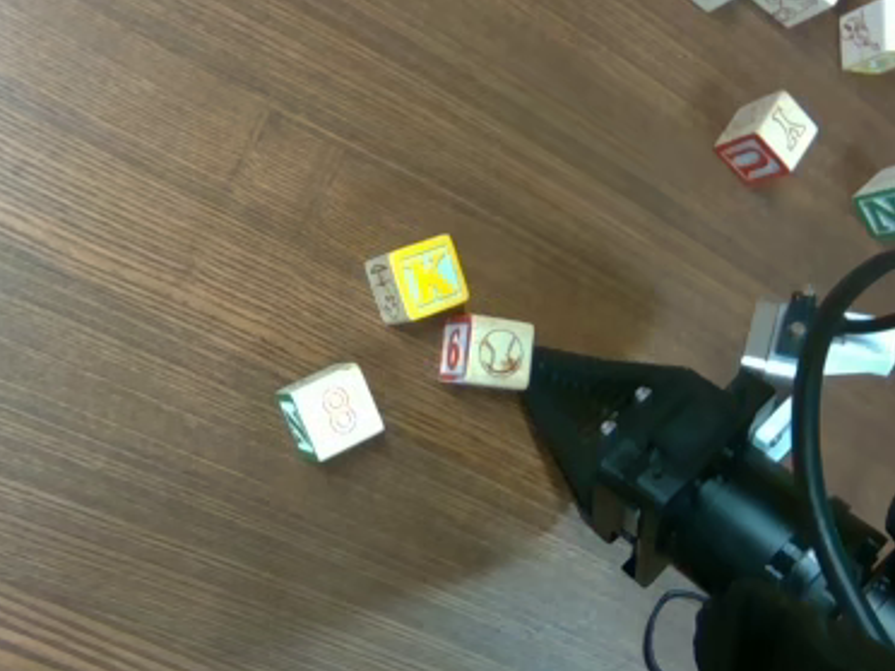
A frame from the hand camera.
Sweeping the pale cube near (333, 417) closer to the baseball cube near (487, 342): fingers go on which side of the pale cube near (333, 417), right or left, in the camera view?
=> left
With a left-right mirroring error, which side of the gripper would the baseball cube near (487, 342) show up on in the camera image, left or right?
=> left
